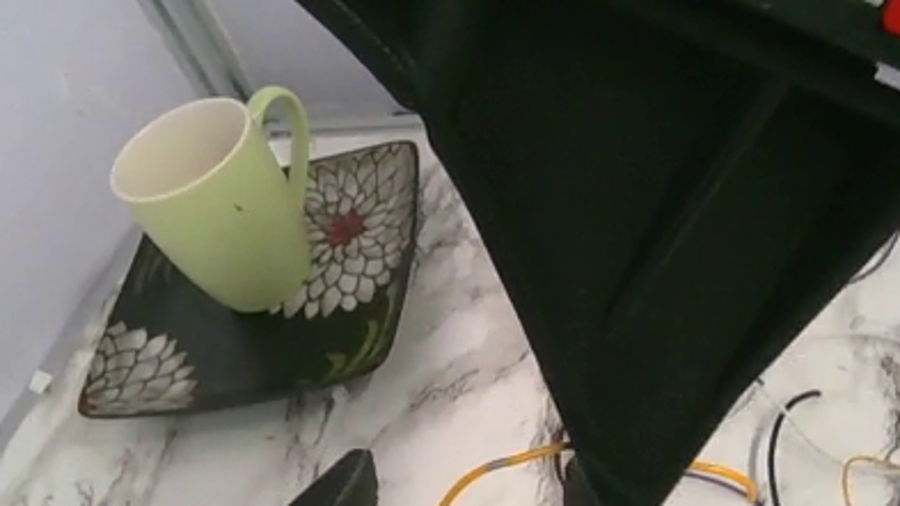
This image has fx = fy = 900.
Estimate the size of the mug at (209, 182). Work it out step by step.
Real size ≈ 10.9 cm
Endpoints: (208, 100), (212, 297)
Size in pixels = √((212 − 208)² + (297 − 100)²) = 197 px
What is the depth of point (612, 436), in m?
0.144
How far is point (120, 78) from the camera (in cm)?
66.6
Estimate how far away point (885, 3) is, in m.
0.091
